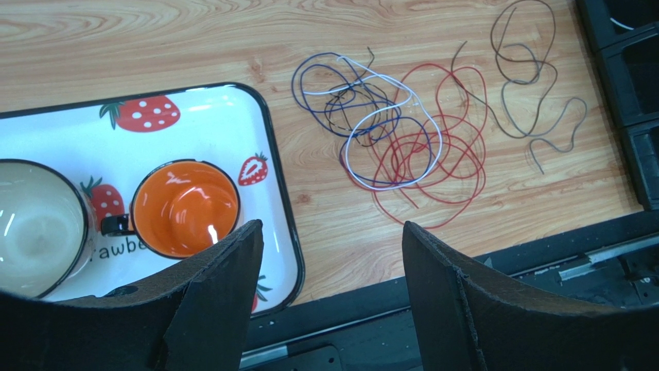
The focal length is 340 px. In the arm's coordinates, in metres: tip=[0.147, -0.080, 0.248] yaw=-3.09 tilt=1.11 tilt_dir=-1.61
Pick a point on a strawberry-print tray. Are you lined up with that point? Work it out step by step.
Strawberry-print tray: at (232, 108)
Spot straight below the gripper: (296, 251)
Gap right in the image ≈ -0.082 m
Gap up in the image ≈ 0.164 m
Image right, in the arm's axes = (cos(yaw), sin(yaw)) = (cos(-3.09), sin(-3.09)) = (-0.999, -0.052)
Image up, in the arm's axes = (-sin(yaw), cos(yaw)) = (0.052, -0.999)
Move = gap right × image right + gap up × image up = -0.082 × (-0.999, -0.052) + 0.164 × (0.052, -0.999) = (0.090, -0.160) m
Goal = tip + move = (0.147, -0.080) + (0.090, -0.160) = (0.237, -0.240) m
Length of the move = √(0.090² + (-0.160)²) = 0.184 m
Lined up (within 0.02 m)? 0.184 ≥ 0.02, so no
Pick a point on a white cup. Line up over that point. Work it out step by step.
White cup: at (35, 224)
Spot straight below the gripper: (296, 251)
Gap right in the image ≈ -0.260 m
Gap up in the image ≈ 0.020 m
Image right, in the arm's axes = (cos(yaw), sin(yaw)) = (cos(-3.09), sin(-3.09)) = (-0.999, -0.052)
Image up, in the arm's axes = (-sin(yaw), cos(yaw)) = (0.052, -0.999)
Move = gap right × image right + gap up × image up = -0.260 × (-0.999, -0.052) + 0.020 × (0.052, -0.999) = (0.261, -0.006) m
Goal = tip + move = (0.147, -0.080) + (0.261, -0.006) = (0.408, -0.086) m
Length of the move = √(0.261² + (-0.006)²) = 0.261 m
Lined up to begin with (within 0.02 m)? 0.261 ≥ 0.02, so no
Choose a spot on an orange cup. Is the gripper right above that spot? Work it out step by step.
Orange cup: at (184, 207)
Spot straight below the gripper: (296, 251)
Gap right in the image ≈ -0.122 m
Gap up in the image ≈ 0.043 m
Image right, in the arm's axes = (cos(yaw), sin(yaw)) = (cos(-3.09), sin(-3.09)) = (-0.999, -0.052)
Image up, in the arm's axes = (-sin(yaw), cos(yaw)) = (0.052, -0.999)
Move = gap right × image right + gap up × image up = -0.122 × (-0.999, -0.052) + 0.043 × (0.052, -0.999) = (0.124, -0.037) m
Goal = tip + move = (0.147, -0.080) + (0.124, -0.037) = (0.271, -0.117) m
Length of the move = √(0.124² + (-0.037)²) = 0.129 m
Lined up (within 0.02 m)? 0.129 ≥ 0.02, so no
